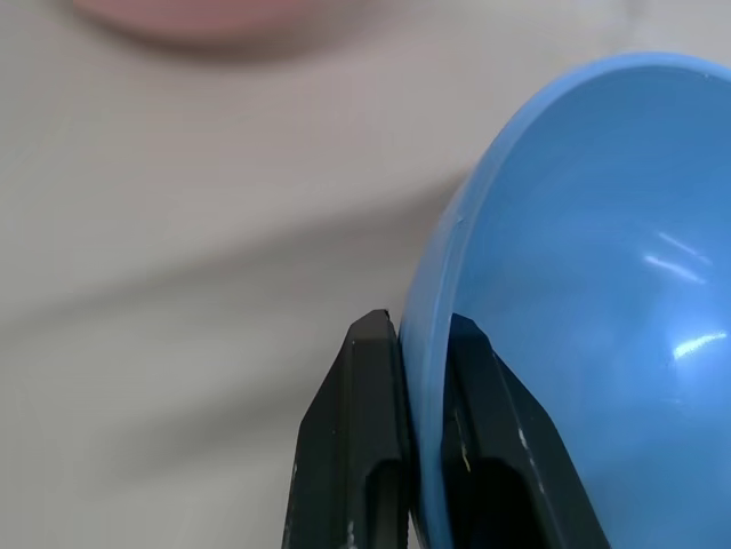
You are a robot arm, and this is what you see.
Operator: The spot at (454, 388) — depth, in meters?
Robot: 0.067 meters
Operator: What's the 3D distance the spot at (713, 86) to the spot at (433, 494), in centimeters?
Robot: 10.0 centimeters
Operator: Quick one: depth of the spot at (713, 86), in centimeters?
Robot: 9.4 centimeters
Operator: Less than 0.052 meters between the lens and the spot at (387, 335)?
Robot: No
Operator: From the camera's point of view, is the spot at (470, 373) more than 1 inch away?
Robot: Yes
